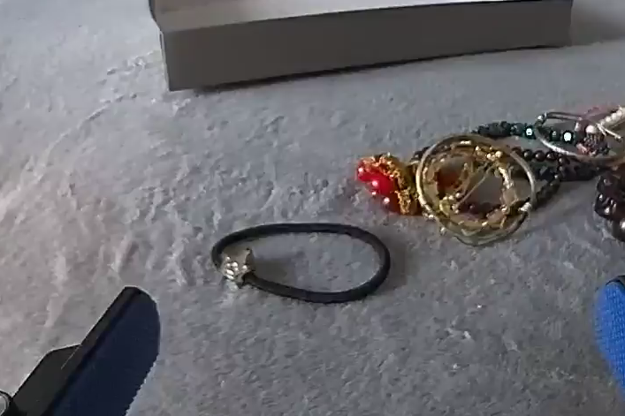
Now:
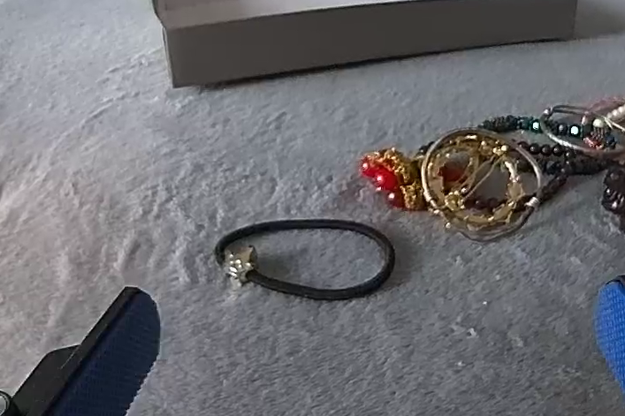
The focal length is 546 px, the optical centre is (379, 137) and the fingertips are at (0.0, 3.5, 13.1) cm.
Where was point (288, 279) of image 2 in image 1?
[285, 281]
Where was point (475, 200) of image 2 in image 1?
[469, 205]
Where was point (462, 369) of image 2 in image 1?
[458, 372]
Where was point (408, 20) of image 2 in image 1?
[405, 26]
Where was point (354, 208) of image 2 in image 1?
[350, 212]
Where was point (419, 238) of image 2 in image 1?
[414, 243]
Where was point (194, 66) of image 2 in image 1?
[191, 69]
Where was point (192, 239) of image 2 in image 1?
[189, 242]
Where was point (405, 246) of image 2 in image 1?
[400, 250]
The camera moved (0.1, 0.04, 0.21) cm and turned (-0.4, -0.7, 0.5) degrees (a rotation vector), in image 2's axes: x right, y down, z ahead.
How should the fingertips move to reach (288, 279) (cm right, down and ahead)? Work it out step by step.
Match in image 1: (285, 281)
Lens distortion: small
Without the rotation = (285, 281) rotated by (0.4, 0.7, -0.5) degrees = (293, 277)
Parallax in x = 293 − 288 = 5 px, too small to triangulate
Depth ≈ 17.8 cm
Right of the camera ≈ -3.1 cm
Down from the camera ≈ 4.8 cm
From the fingertips = (right, down, depth) − fingertips = (-3.1, 4.8, 17.8) − (0.0, 3.5, 13.1) = (-3.1, 1.3, 4.7) cm
Between the fingers? no
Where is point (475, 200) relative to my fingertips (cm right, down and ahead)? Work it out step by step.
Match in image 1: (469, 205)
Lens distortion: small
Without the rotation = (469, 205) rotated by (0.4, 0.7, -0.5) degrees = (476, 200)
Parallax in x = 476 − 475 = 1 px, too small to triangulate
Depth ≈ 21.3 cm
Right of the camera = (x − centre x) × depth / focal length = (475 − 379) × 21.3 / 546 = 3.7 cm
Down from the camera = (y − centre y) × depth / focal length = (200 − 137) × 21.3 / 546 = 2.5 cm
From the fingertips = (right, down, depth) − fingertips = (3.7, 2.5, 21.3) − (0.0, 3.5, 13.1) = (3.7, -1.0, 8.2) cm
Between the fingers? no
